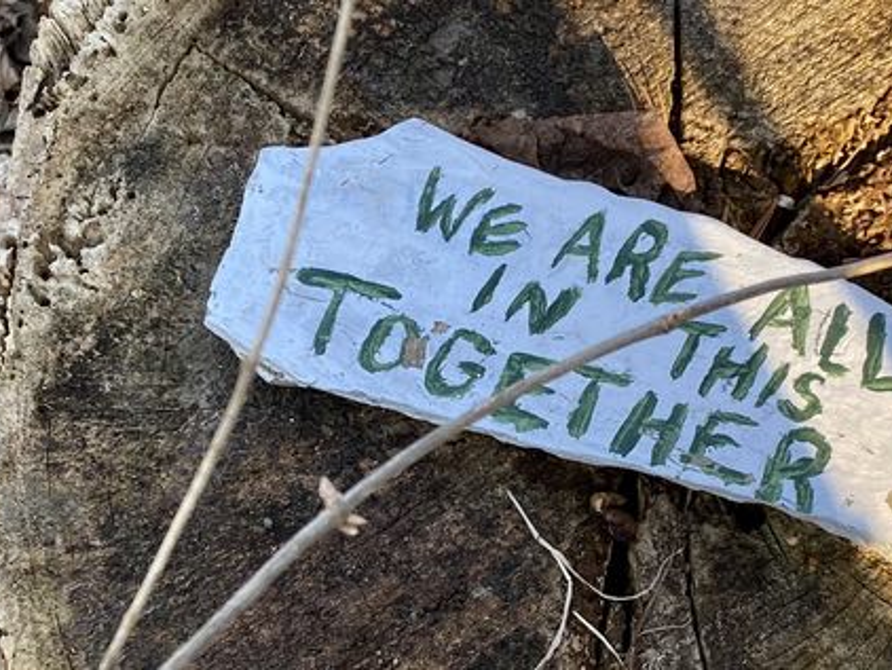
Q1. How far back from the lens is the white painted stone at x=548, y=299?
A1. 43.3 cm

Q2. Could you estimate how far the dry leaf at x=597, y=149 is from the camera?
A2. 44.8 cm

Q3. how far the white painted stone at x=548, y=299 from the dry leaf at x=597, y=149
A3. 4.8 cm

